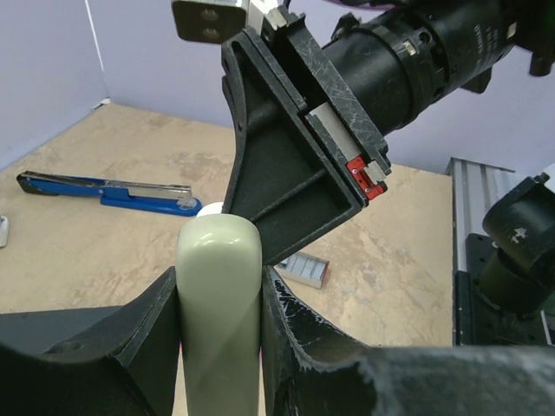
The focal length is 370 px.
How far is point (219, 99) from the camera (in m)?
0.74
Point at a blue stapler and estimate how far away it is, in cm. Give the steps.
Position in the image: (146, 197)
Endpoints: (20, 185), (200, 202)
Apparent span = √((200 − 20)² + (202 − 185)²) = 181 px
Actual span ≈ 28.0 cm
Distance from the camera = focal length × actual span / apparent span = 370 × 28.0 / 181 = 57.2 cm
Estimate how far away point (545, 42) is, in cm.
18.6
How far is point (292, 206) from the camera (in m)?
0.18
